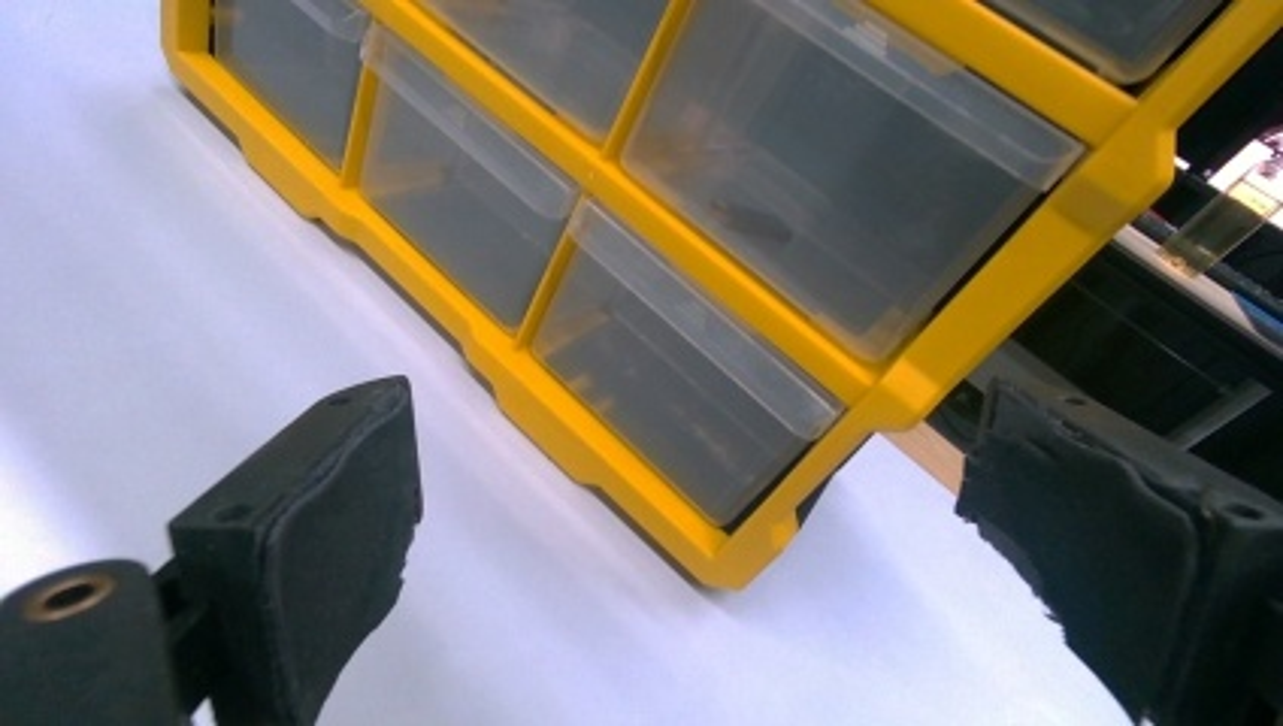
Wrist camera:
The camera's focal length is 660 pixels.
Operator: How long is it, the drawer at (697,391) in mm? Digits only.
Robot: 111
